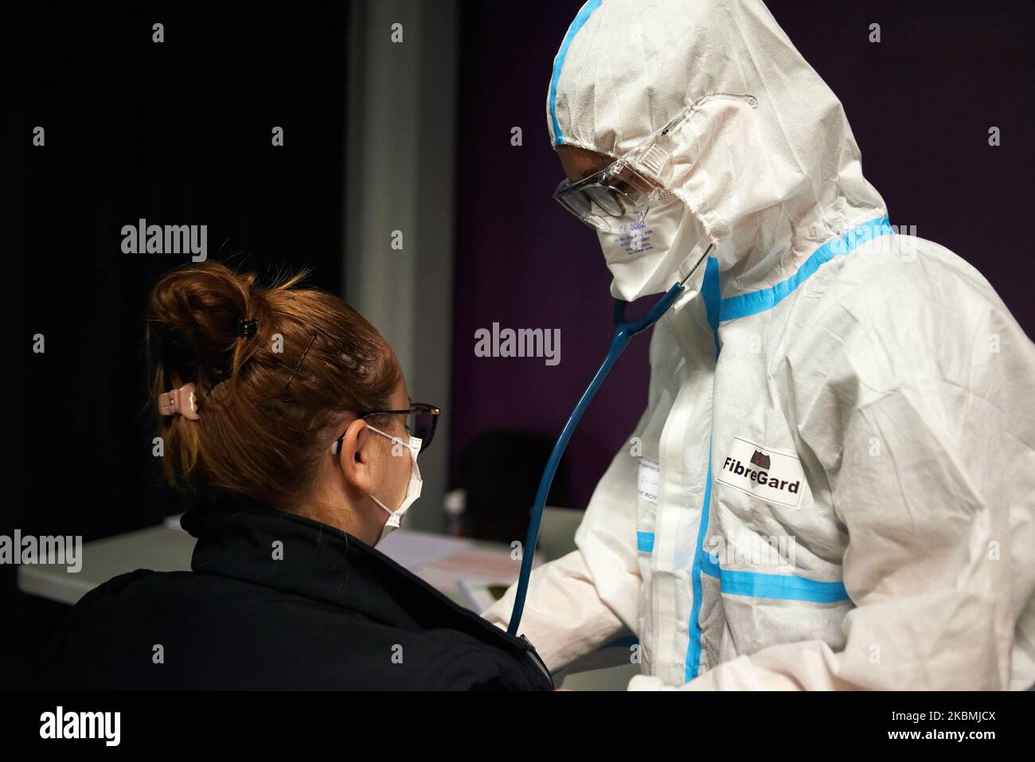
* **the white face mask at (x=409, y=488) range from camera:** 117.3 centimeters
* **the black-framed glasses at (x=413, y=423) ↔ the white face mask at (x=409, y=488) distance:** 7.1 centimeters
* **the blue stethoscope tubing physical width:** 1.0 centimeters
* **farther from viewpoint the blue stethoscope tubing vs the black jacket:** The blue stethoscope tubing
